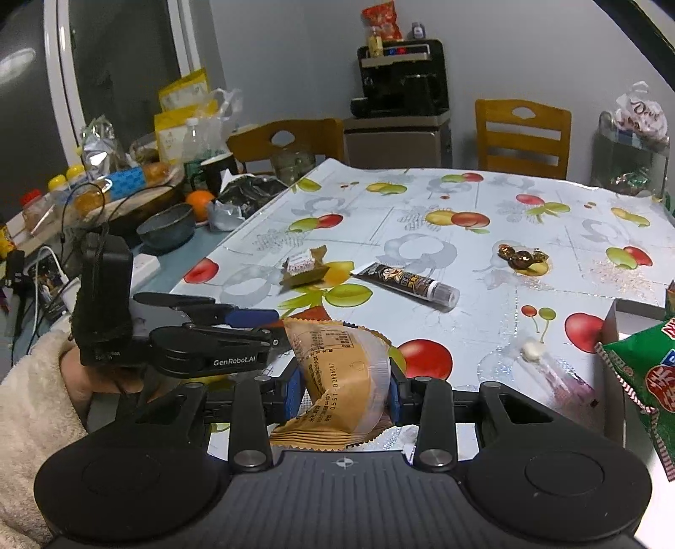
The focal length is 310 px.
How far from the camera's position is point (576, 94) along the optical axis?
0.90 meters

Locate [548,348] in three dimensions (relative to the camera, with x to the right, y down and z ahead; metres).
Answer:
(0.183, 0.053, 0.237)

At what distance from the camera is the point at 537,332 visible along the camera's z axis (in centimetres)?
25.4

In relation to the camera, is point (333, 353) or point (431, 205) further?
point (431, 205)

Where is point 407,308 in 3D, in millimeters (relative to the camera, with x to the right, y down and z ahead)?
(63, 20, 316)

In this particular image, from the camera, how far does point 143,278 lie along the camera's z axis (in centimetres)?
45.6

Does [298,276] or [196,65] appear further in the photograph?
[196,65]

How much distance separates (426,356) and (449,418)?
0.639 ft

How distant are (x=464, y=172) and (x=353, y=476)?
0.72m

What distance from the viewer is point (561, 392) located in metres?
0.20

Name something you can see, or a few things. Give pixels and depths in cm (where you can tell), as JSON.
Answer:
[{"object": "tan pastry packet", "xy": [341, 359], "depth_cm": 11.5}, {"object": "green snack bag", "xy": [645, 372]}, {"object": "bowl", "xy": [167, 228], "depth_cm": 51.4}, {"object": "clear-wrapped small candy", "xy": [548, 362]}, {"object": "grey box", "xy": [611, 325], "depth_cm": 19.9}]

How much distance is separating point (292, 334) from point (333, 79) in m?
1.69

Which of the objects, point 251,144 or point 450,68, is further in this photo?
point 450,68

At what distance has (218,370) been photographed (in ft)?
0.66

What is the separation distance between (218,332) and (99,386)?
106mm

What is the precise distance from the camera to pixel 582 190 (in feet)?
1.66

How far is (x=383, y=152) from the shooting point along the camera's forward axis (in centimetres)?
116.4

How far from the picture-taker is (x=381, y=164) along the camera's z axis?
1199mm
